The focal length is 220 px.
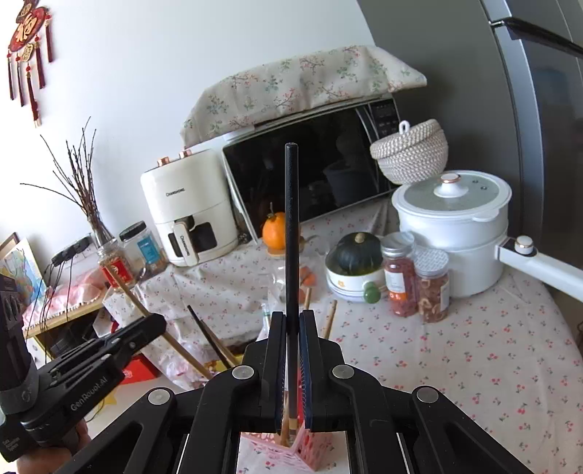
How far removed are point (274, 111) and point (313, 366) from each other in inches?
22.32

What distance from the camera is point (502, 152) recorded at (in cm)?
48.2

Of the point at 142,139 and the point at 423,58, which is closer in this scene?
the point at 423,58

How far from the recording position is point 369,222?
73.8cm

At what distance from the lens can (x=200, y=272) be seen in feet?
2.343

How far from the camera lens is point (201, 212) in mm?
674

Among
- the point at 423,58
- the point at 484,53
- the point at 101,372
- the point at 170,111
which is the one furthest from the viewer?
the point at 170,111

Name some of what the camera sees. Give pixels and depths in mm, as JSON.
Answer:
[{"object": "slim matte black chopstick", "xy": [292, 233], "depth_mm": 112}, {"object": "cherry-print cloth worktop", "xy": [474, 364], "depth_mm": 309}]

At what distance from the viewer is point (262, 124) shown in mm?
562

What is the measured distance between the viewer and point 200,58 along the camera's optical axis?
28.36 inches

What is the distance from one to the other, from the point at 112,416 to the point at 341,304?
0.988m

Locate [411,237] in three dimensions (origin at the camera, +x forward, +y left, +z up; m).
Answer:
(0.409, -0.193, 0.013)

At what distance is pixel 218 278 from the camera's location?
725 mm

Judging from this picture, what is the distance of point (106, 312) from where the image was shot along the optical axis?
836 millimetres

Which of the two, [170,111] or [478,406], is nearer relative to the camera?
[478,406]

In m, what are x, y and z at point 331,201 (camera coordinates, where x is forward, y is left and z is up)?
(0.675, -0.098, 0.110)

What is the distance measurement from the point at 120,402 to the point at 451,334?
45.35 inches

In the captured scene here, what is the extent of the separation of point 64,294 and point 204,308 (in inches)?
23.73
